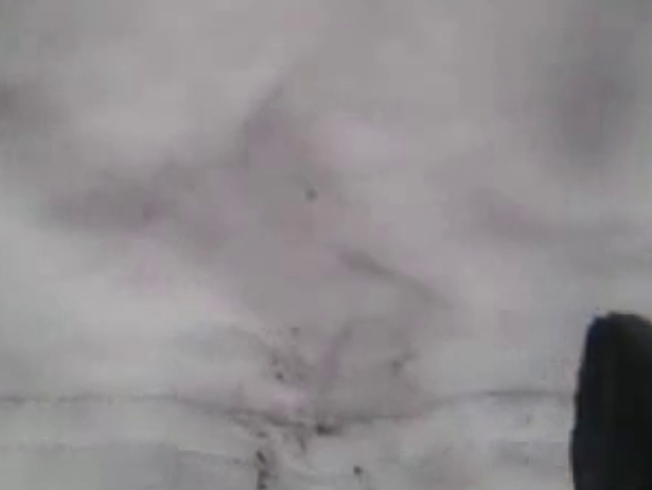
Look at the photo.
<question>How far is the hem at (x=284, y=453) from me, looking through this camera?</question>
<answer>roughly 163 millimeters</answer>
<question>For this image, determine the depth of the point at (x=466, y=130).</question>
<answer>roughly 143 millimeters</answer>
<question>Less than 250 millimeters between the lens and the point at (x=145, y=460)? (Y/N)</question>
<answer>Y</answer>
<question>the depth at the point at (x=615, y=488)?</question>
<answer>roughly 114 millimeters</answer>
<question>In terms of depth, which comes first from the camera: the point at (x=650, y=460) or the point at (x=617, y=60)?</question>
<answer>the point at (x=650, y=460)</answer>
